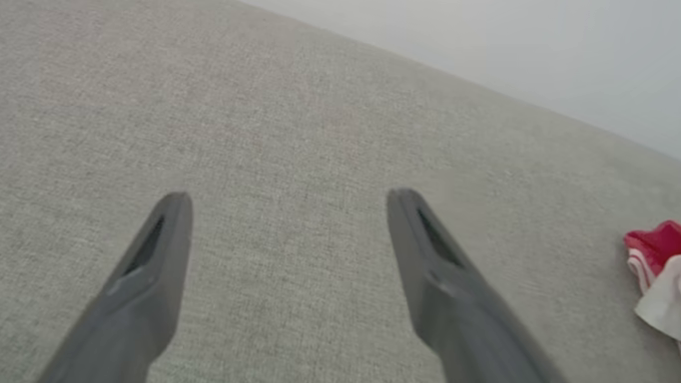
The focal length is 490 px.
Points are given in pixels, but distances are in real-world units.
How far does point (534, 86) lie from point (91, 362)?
25.84 inches

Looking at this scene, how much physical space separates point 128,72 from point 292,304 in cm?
17.1

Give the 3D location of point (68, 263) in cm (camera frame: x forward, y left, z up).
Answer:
(18.2, 10.3, -2.8)

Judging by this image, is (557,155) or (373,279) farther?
(557,155)

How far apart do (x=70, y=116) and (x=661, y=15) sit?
635 millimetres

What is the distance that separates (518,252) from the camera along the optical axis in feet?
0.889

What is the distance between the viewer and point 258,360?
0.606 feet

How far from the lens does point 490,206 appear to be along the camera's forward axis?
0.292 meters

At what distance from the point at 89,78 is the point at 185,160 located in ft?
0.272

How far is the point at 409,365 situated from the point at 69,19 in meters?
0.293

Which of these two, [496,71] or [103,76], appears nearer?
[103,76]

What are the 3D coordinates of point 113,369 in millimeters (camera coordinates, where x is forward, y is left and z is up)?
(67, 31, -24)

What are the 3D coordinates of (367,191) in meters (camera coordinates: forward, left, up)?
(0.266, -0.014, 0.001)

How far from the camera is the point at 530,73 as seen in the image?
2.058ft

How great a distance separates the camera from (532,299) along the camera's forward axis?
9.85 inches

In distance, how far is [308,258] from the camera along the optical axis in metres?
0.221

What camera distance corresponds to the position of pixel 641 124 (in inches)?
26.62

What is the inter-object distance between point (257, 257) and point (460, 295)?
0.144 m

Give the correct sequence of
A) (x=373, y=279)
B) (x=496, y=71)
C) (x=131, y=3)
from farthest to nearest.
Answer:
(x=496, y=71) > (x=131, y=3) > (x=373, y=279)

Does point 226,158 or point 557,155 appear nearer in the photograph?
point 226,158

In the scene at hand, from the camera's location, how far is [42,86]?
0.805 feet

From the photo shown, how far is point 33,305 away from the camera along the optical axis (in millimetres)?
168

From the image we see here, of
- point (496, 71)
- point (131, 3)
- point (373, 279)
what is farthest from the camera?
point (496, 71)
